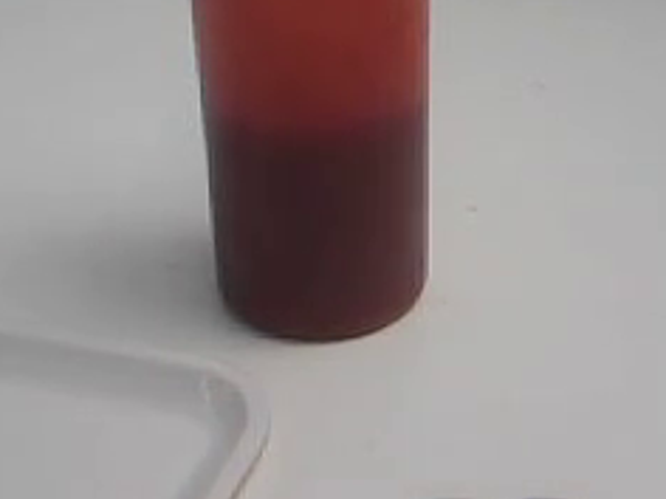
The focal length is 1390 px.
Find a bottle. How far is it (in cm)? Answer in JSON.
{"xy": [303, 49], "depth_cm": 39.3}
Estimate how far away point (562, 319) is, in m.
0.465
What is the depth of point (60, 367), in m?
0.429
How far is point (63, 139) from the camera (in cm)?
56.2
